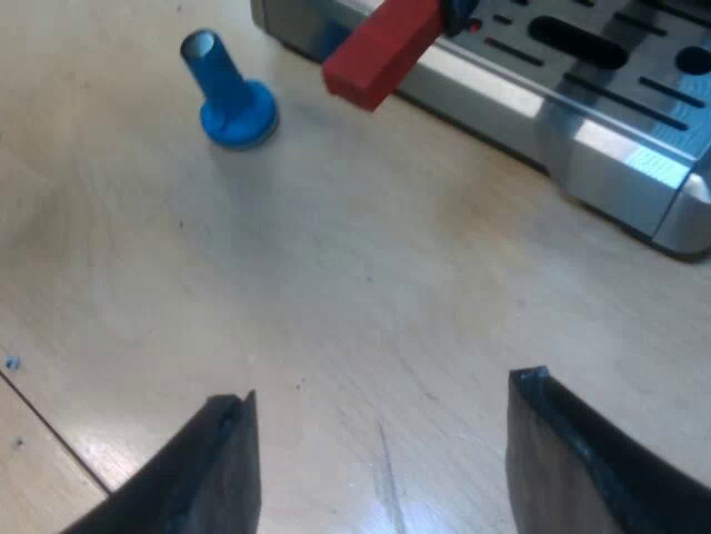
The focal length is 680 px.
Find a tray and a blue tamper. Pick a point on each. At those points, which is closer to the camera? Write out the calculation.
Tray: pixel (600, 122), depth ≈ 33.8 cm
Blue tamper: pixel (228, 95), depth ≈ 41.8 cm
Compare the depths: 33.8 < 41.8
Answer: tray
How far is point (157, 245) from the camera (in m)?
0.43
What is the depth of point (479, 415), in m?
0.34
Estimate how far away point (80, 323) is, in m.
0.41
